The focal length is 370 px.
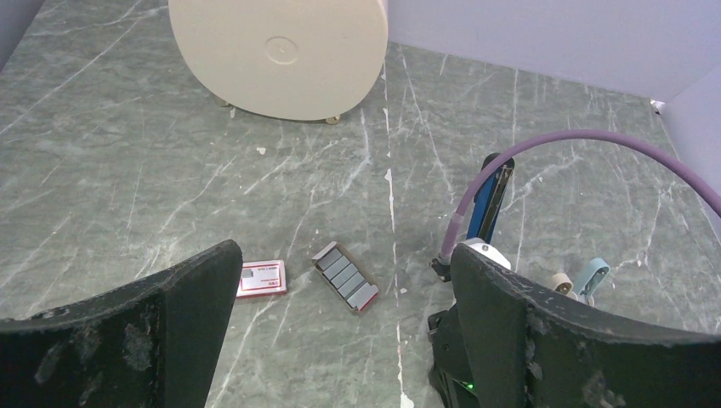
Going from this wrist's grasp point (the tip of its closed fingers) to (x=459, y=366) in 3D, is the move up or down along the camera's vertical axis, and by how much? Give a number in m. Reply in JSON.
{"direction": "down", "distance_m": 0.082}

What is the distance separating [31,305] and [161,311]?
38.2 centimetres

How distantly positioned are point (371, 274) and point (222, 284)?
1.099ft

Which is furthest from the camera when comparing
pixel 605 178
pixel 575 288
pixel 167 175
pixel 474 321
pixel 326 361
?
pixel 605 178

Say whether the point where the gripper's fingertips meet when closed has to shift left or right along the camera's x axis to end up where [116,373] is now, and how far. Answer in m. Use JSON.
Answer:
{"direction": "left", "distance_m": 0.043}

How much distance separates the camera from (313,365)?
1.276 feet

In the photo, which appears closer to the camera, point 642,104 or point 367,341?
point 367,341

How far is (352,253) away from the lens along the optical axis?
45.7cm

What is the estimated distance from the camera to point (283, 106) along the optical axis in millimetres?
487

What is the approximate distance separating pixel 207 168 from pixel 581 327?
0.463 meters

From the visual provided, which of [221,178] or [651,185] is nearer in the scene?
[221,178]

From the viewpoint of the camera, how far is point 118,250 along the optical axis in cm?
39.3

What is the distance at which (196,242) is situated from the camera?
41.7 cm

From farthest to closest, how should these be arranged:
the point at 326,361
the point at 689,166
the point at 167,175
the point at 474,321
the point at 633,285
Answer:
the point at 689,166, the point at 633,285, the point at 167,175, the point at 326,361, the point at 474,321

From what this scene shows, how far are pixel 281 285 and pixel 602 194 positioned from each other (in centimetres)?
55.1

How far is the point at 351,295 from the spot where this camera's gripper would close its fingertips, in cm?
29.1

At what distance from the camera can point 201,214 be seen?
1.420 feet

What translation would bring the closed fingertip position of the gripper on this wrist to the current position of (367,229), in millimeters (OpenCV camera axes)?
(17, 13, 328)

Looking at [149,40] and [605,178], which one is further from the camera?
[605,178]

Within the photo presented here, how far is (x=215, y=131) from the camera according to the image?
0.488m

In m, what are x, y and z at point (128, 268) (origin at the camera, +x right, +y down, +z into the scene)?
(-0.246, 0.066, 0.388)

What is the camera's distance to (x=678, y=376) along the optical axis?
0.155 feet

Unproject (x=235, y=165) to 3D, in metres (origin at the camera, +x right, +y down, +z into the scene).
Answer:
(-0.160, -0.053, 0.473)

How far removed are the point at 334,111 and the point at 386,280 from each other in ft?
0.756

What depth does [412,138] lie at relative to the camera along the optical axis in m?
0.568

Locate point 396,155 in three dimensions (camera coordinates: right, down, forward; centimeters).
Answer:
(5.5, -7.4, 54.4)

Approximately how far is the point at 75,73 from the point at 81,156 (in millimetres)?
133
